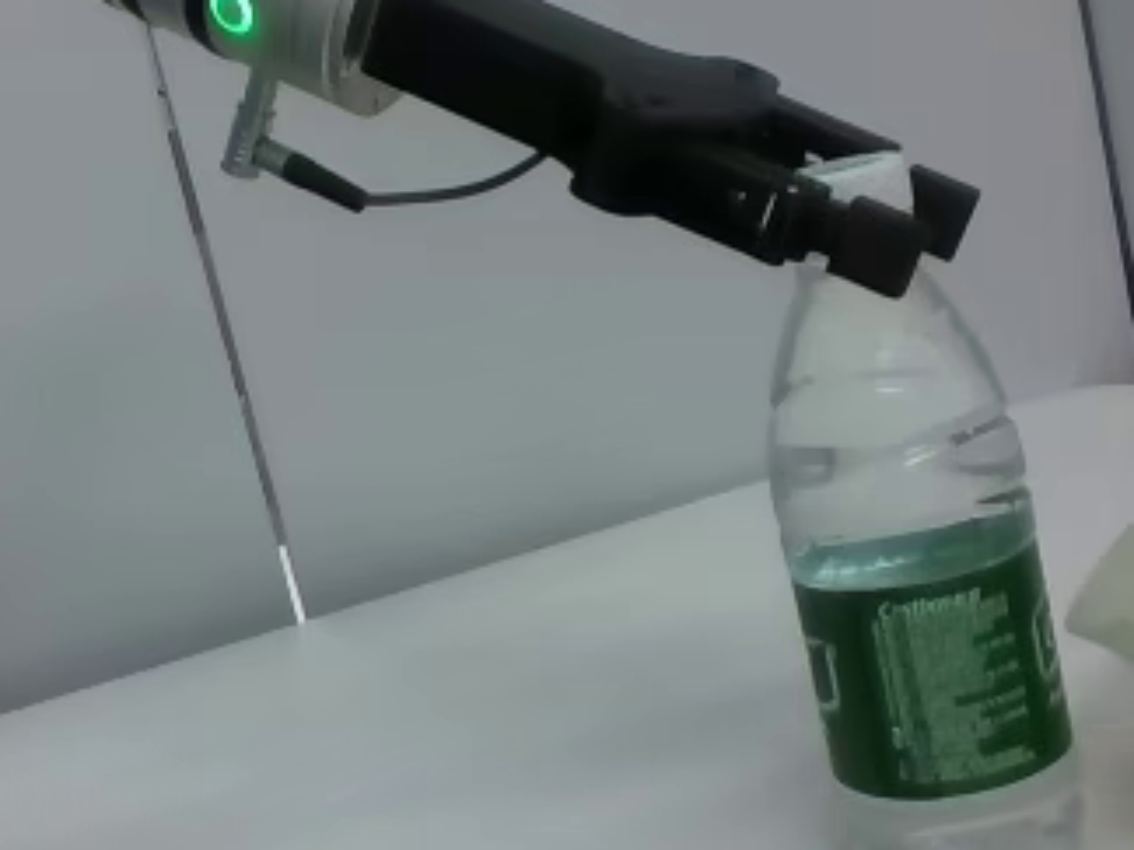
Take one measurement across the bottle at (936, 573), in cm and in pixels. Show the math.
Real size: about 5.6 cm
Endpoints: (800, 598), (1038, 556)
Size in pixels = sqrt((1038 - 800)^2 + (598 - 556)^2) = 242 px
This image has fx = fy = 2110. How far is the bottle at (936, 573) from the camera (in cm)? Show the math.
Distance = focal length * real size / size in pixels = 2110 * 5.6 / 242 = 48.8 cm
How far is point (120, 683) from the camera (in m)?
0.862
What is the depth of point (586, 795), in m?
0.629
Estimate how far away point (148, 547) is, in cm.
88.4
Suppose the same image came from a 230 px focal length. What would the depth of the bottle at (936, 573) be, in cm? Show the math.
Distance = focal length * real size / size in pixels = 230 * 5.6 / 242 = 5.3 cm
